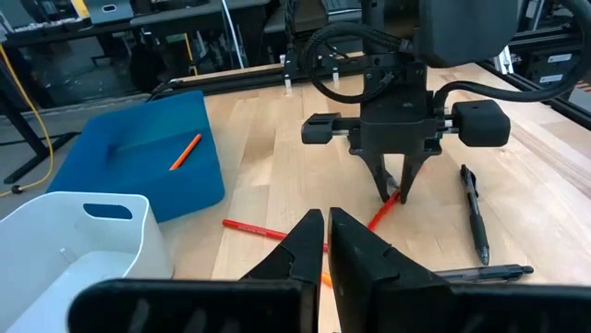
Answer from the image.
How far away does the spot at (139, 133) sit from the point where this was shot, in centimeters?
~52.5 centimeters
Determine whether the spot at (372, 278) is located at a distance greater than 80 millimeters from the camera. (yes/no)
no
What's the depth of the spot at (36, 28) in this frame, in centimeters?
~162.6 centimeters
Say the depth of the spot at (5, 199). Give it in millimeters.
~2013 millimeters
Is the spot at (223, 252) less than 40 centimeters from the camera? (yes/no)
yes
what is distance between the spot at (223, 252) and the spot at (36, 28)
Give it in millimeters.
~2080 millimeters
